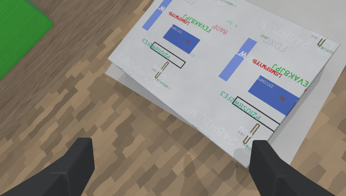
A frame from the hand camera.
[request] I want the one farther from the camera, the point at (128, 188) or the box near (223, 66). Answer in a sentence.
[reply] It would be the point at (128, 188).
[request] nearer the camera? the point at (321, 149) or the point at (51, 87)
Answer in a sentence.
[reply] The point at (321, 149) is nearer.
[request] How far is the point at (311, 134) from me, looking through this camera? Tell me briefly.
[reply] Approximately 25.7 centimetres.
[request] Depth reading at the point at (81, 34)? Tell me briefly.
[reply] Looks like 157.8 centimetres.
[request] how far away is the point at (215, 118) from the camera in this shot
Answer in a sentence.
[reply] I'd say 24.1 centimetres.
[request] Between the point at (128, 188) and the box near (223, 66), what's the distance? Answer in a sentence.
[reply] They're about 18.8 centimetres apart.
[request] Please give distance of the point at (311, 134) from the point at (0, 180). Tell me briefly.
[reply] 43.1 centimetres
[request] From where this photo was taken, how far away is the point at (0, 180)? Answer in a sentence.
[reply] Its depth is about 36.0 centimetres.
